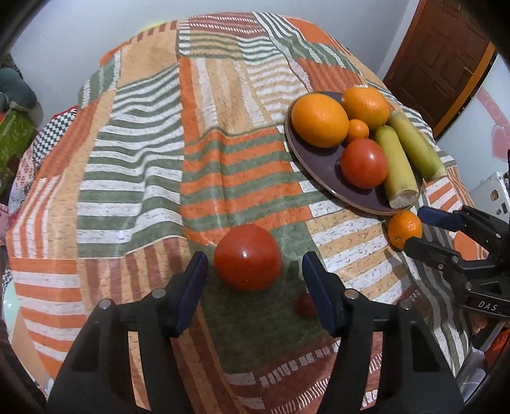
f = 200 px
If the loose red tomato at (248, 257) were exchanged with the mandarin at (404, 229), would the loose red tomato at (248, 257) have to travel rightward in the camera's view?
[A] yes
[B] no
Answer: A
In a mirrored, selfie-style preview of this shot, which way from the mandarin at (404, 229) is the loose red tomato at (248, 257): right or left?
[A] left
[B] right
Answer: B
